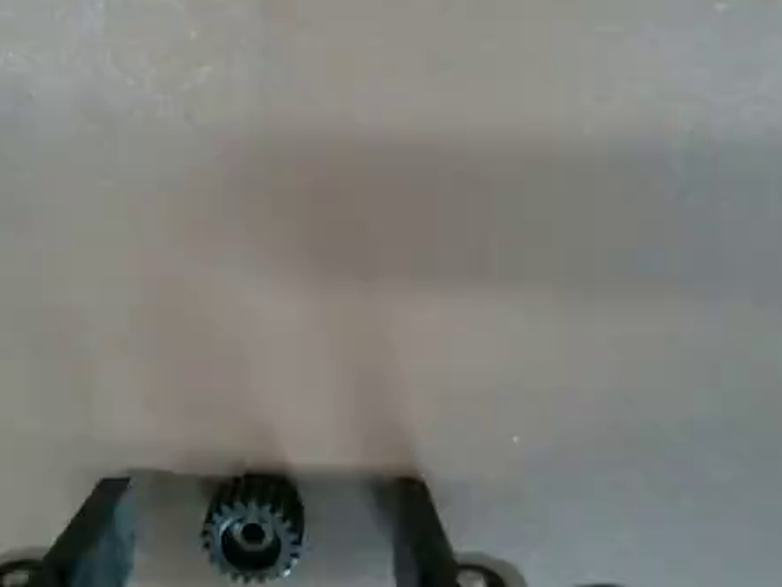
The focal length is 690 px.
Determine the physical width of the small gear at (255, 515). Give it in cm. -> 2.1 cm
